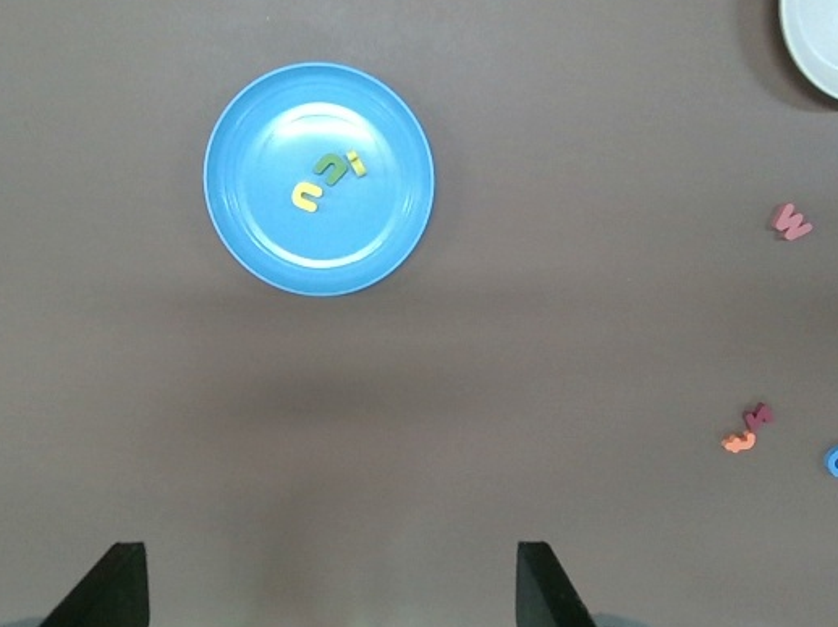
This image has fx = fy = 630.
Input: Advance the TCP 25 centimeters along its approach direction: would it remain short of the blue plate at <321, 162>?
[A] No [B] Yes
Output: B
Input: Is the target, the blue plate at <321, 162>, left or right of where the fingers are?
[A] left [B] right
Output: A
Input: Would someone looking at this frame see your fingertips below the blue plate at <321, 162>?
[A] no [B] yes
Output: B
